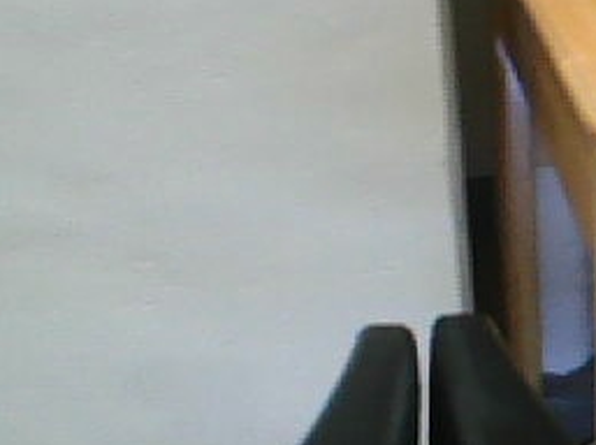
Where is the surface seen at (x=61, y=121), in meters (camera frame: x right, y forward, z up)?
(-0.178, 0.892, 0.077)

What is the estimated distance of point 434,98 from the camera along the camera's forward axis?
88.1 cm

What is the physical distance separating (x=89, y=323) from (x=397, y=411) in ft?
2.979

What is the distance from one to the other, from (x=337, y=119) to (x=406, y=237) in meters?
0.123

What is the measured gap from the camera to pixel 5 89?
0.878 meters

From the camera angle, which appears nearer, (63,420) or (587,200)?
(587,200)

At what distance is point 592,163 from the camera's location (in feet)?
2.063

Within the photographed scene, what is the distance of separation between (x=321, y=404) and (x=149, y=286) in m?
0.189

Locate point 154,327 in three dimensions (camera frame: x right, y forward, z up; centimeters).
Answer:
(-11.8, 98.8, -8.7)

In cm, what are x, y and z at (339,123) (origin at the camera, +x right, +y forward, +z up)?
(3.2, 89.4, 7.6)

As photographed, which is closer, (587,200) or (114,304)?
(587,200)

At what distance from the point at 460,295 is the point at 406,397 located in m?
0.888

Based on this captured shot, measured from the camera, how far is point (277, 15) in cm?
84.8

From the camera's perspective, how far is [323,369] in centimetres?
101.4

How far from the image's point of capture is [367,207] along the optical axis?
93.2 cm

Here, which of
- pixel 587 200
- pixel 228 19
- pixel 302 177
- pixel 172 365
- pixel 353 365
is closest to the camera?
pixel 353 365

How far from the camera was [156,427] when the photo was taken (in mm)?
1042

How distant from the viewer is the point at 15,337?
3.253 feet

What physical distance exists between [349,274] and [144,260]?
16.6cm

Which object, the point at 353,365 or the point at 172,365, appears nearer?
the point at 353,365

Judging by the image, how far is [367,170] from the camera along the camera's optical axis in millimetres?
915

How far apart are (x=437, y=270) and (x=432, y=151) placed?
0.366 feet

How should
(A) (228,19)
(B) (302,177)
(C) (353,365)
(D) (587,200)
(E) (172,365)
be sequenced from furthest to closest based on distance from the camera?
(E) (172,365), (B) (302,177), (A) (228,19), (D) (587,200), (C) (353,365)
